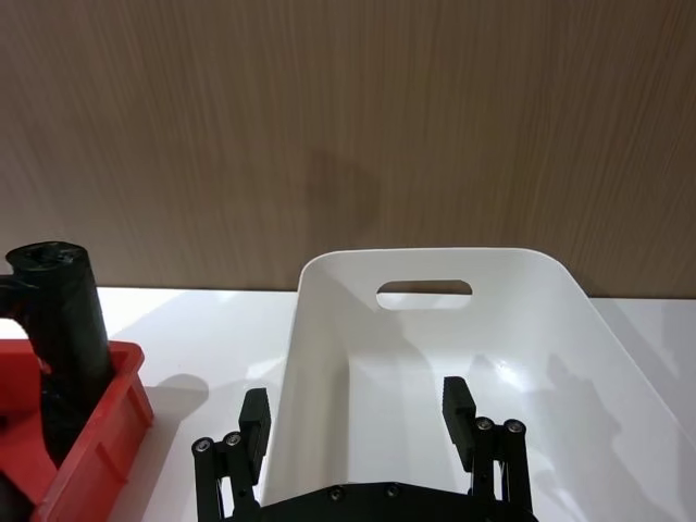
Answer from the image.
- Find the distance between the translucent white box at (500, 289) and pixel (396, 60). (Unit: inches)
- The distance is about 8.0 inches.
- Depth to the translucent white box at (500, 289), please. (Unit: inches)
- The translucent white box at (500, 289) sits about 13.7 inches away.
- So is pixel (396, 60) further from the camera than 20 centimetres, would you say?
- Yep
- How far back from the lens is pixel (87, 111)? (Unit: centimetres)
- 38.8 centimetres.
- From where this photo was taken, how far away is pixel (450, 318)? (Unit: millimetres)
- Roughly 370 millimetres from the viewpoint.
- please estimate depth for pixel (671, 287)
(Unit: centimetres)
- It's about 44.1 centimetres away.
